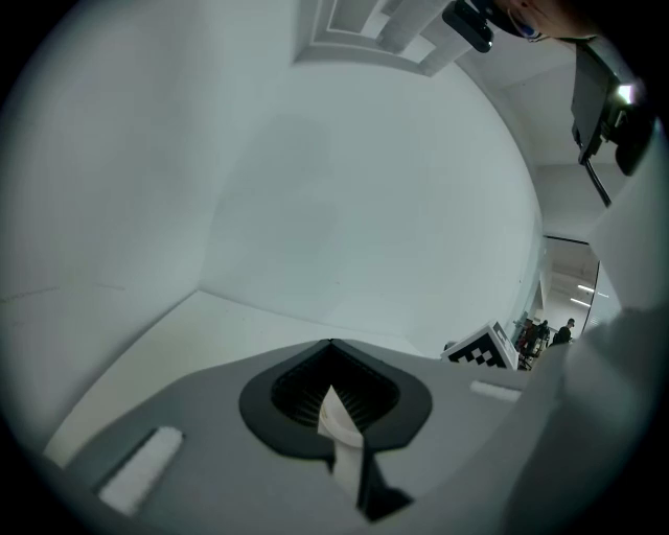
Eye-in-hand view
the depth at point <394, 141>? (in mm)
444 mm.
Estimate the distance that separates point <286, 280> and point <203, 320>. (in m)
0.244 m.
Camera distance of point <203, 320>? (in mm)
297 mm.
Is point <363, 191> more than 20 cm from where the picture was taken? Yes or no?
Yes.
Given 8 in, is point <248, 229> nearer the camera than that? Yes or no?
No.
